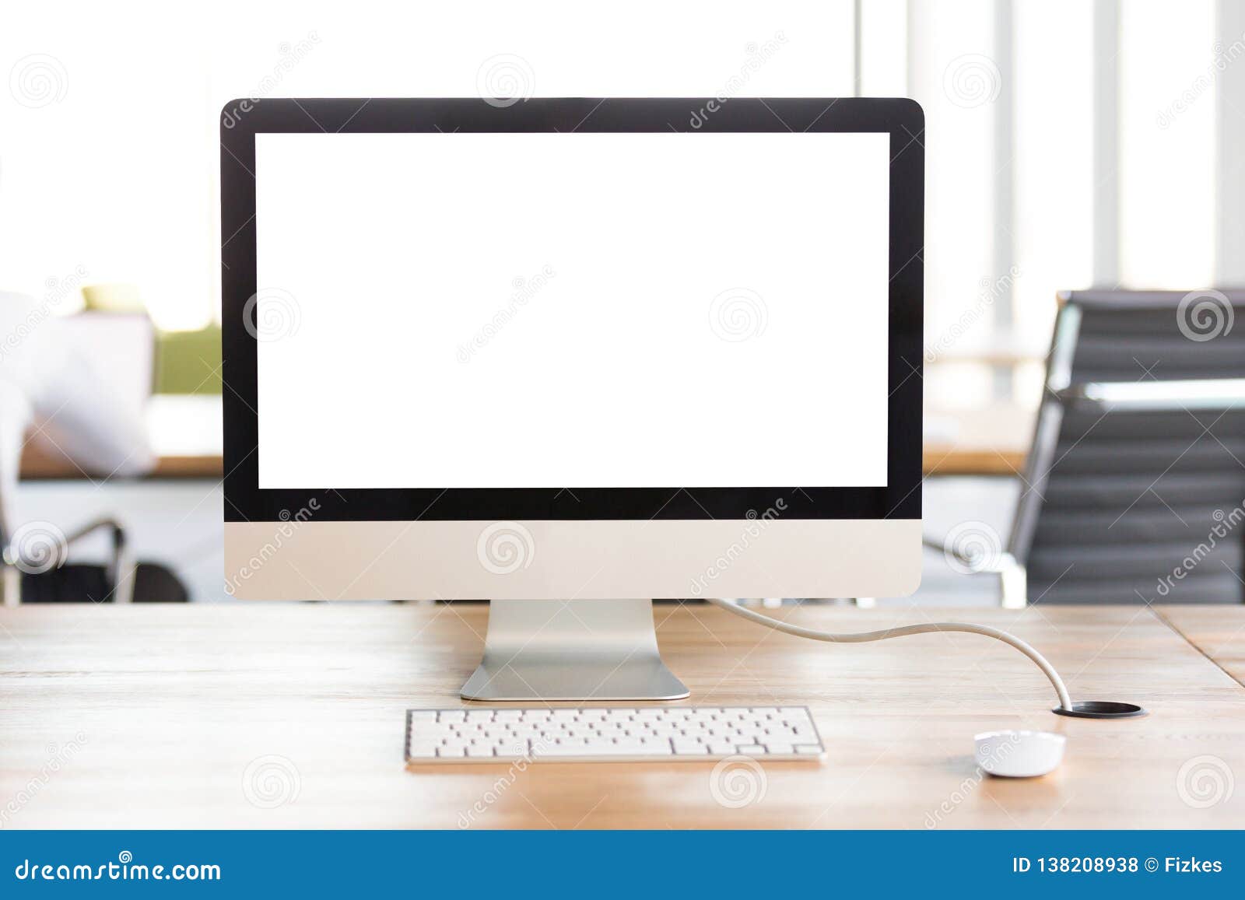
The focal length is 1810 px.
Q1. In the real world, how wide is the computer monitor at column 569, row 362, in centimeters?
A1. Something like 51.0 centimeters.

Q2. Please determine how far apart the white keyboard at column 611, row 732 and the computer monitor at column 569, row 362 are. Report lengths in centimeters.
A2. Around 27.5 centimeters, point to point.

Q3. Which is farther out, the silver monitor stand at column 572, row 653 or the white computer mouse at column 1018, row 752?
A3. The silver monitor stand is farther.

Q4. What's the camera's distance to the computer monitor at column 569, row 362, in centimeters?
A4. Estimated at 133.3 centimeters.

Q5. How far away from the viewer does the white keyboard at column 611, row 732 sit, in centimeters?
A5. The camera is 124.6 centimeters from the white keyboard at column 611, row 732.

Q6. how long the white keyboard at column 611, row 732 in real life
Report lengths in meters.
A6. close to 0.280 meters

